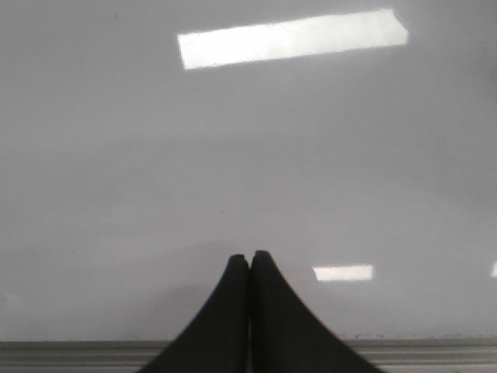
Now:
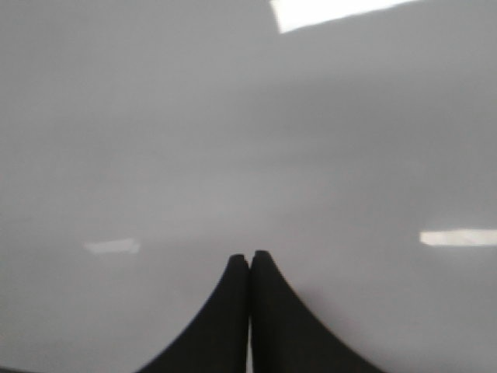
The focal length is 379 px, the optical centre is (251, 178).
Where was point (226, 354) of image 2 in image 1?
on the gripper
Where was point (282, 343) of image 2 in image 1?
on the gripper
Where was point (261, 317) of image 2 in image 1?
on the gripper
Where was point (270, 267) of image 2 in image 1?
on the gripper
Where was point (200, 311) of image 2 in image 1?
on the gripper
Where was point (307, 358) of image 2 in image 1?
on the gripper
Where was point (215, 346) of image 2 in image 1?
on the gripper
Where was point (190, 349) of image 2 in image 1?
on the gripper
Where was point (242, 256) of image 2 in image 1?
on the gripper
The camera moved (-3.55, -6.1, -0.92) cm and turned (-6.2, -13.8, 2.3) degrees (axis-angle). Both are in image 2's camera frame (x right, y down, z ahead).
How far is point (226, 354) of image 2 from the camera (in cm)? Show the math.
Match in image 1: it moves with the camera, so can't triangulate
Depth ~ 6.5 cm
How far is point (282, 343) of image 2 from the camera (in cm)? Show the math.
Match in image 1: it moves with the camera, so can't triangulate
Depth ~ 6.9 cm
